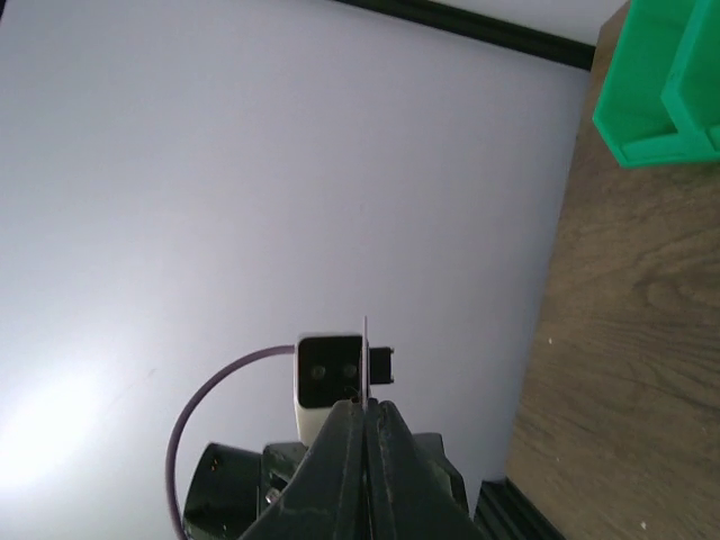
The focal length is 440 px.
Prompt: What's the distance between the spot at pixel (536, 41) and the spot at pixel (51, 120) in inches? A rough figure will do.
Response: around 32 inches

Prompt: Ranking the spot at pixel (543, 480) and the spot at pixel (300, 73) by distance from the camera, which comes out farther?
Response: the spot at pixel (300, 73)

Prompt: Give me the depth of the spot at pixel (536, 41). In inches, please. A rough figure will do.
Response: around 29 inches

